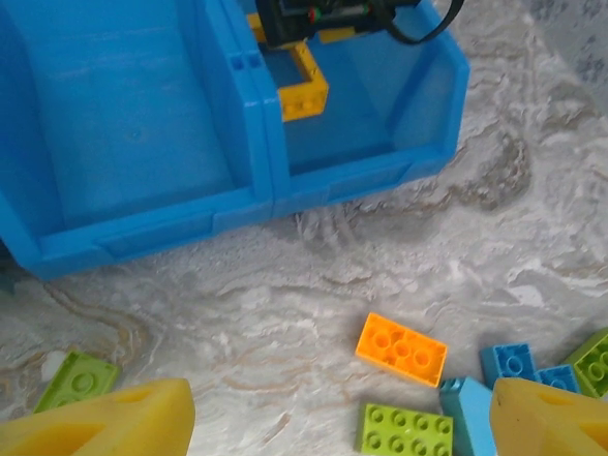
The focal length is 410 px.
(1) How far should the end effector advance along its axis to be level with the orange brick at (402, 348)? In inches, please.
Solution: 6.5
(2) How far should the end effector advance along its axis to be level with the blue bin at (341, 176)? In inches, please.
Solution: 8.5
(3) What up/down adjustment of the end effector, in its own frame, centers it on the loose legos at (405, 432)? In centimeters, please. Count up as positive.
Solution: -15.8
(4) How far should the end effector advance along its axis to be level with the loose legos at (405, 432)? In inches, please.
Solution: 4.9
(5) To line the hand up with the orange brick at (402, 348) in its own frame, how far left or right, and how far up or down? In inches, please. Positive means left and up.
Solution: [-1.8, -4.7]
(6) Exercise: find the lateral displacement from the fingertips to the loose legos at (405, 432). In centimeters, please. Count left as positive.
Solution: -4.4
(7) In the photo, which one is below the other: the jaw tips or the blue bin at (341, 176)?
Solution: the jaw tips
